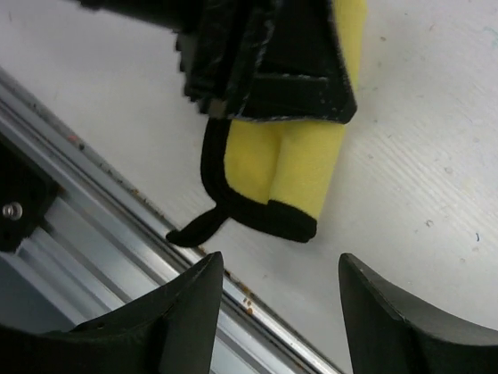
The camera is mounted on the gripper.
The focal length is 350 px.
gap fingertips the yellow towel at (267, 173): 9.3 centimetres
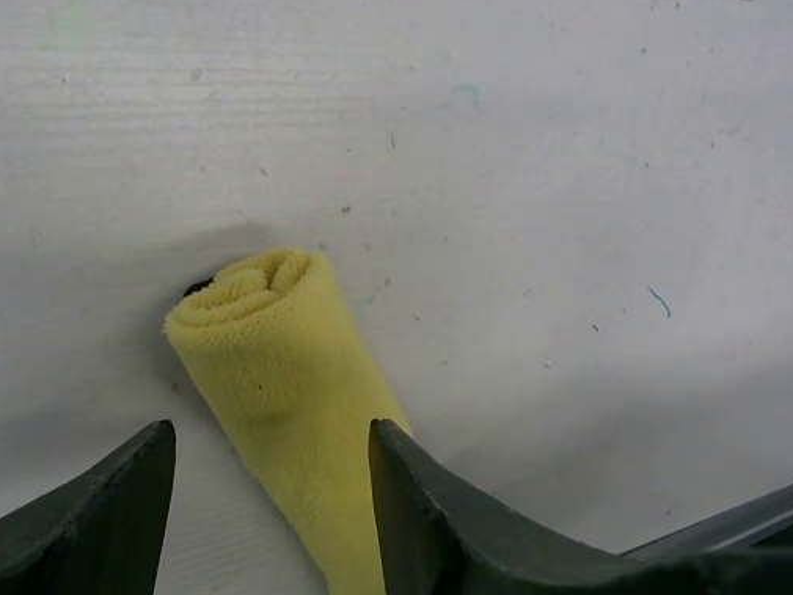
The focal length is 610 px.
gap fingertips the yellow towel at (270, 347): 3.3 centimetres
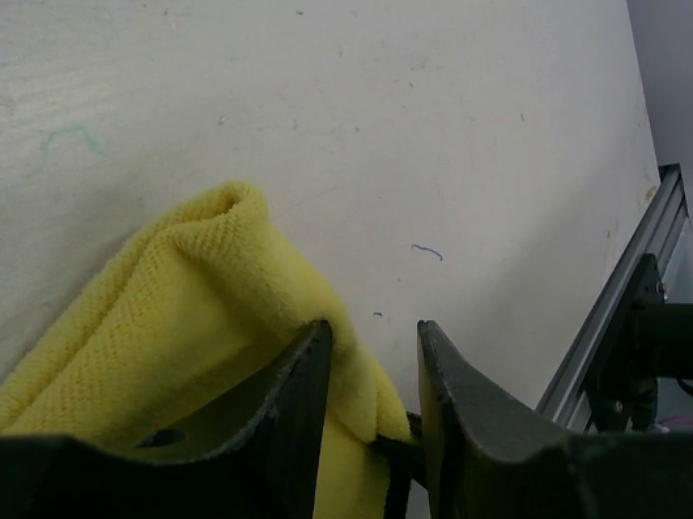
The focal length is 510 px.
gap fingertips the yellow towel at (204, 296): 4.8 centimetres
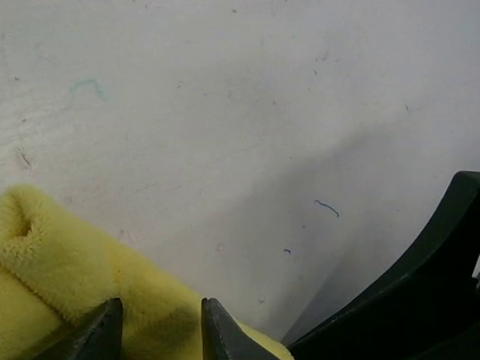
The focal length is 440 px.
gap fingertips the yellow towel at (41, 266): 4.3 centimetres
